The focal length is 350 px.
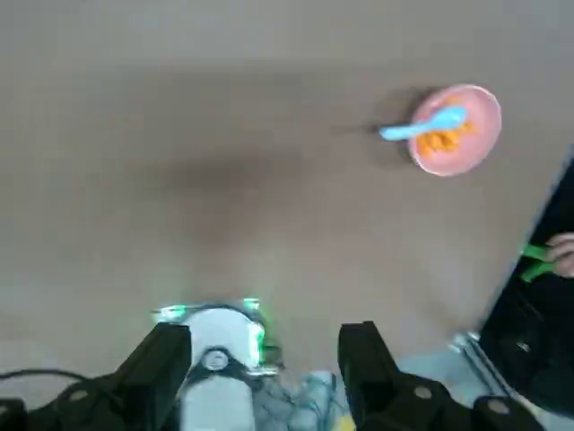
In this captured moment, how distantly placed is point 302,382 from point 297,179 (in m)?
0.576

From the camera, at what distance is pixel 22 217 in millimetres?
514

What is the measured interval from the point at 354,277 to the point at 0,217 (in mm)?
608

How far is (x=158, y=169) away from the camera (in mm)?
512

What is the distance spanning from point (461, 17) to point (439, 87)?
9.3cm

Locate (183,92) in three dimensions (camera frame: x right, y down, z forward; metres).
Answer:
(-0.142, -0.170, 0.461)

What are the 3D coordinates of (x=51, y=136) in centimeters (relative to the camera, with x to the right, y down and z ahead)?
(-31.9, -11.0, 46.0)

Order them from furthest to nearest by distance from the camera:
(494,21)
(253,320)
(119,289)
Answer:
(253,320), (119,289), (494,21)

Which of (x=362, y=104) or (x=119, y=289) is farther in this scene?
(x=119, y=289)

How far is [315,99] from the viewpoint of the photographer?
499 mm

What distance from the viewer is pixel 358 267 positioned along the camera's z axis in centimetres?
69.7

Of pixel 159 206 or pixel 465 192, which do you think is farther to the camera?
pixel 465 192

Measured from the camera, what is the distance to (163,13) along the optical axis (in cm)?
41.0

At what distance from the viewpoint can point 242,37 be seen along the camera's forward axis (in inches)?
17.27

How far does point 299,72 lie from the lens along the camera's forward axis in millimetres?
475

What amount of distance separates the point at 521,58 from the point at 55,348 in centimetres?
96.0

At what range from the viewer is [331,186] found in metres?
0.584

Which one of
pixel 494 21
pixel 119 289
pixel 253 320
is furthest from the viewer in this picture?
pixel 253 320

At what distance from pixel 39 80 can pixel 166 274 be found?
34.5 cm

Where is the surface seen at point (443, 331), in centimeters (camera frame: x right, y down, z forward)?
(39.2, 28.7, 88.0)

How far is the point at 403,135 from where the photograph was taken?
0.483m

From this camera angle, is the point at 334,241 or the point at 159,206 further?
the point at 334,241

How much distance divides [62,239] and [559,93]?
0.841 m
